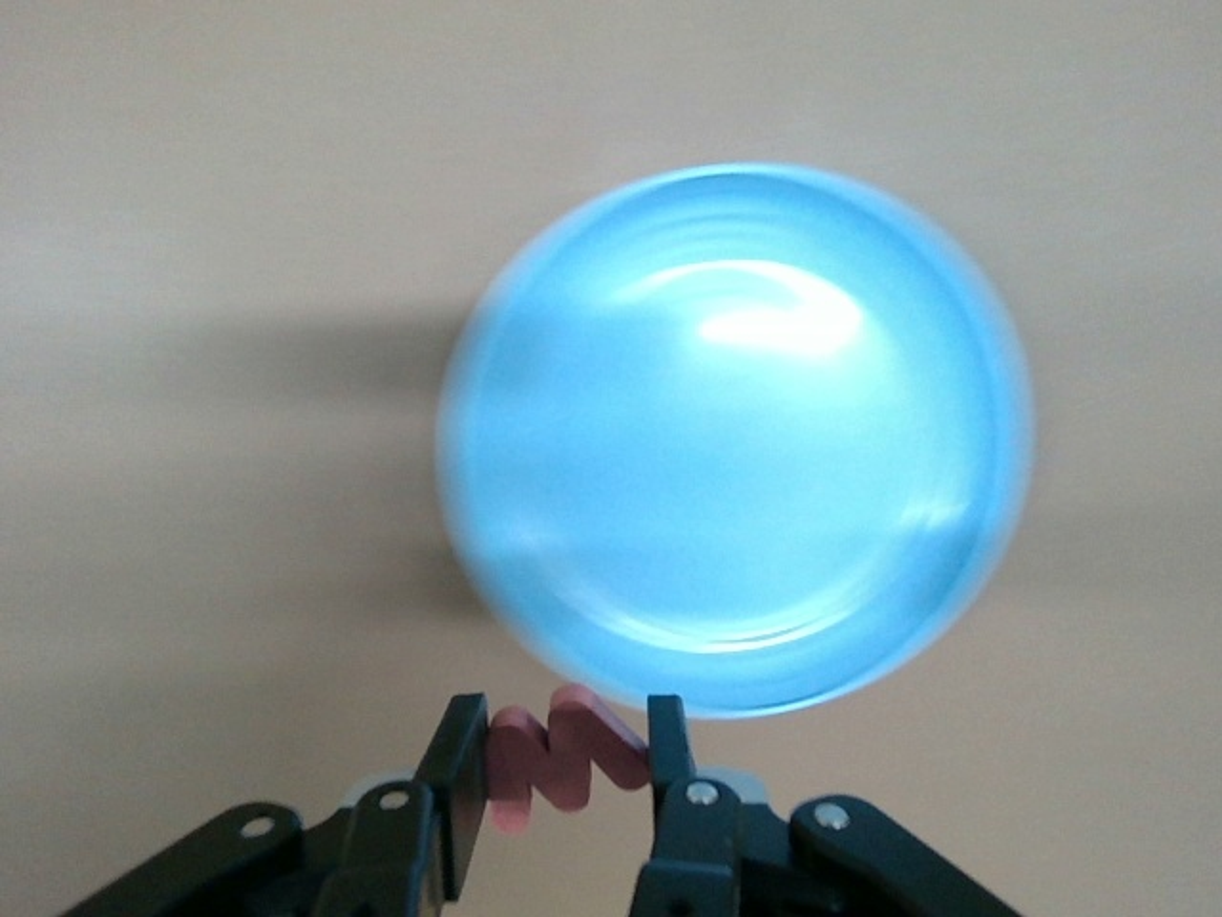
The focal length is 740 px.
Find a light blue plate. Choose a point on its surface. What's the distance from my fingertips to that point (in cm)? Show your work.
Where the fingertips would meet: at (567, 730), depth ≈ 16.4 cm
Light blue plate: at (736, 415), depth ≈ 27.7 cm
Forward = object depth - fingertip depth = 27.7 - 16.4 = 11.3 cm
Right of the fingertips ≈ 5.6 cm
Down from the fingertips ≈ -7.7 cm
Total distance = √(forward² + right² + down²) = √(11.3² + 5.6² + (-7.7)²) = 14.8 cm
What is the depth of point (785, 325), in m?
0.269
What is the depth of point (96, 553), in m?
0.296
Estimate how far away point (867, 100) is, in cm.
25.5
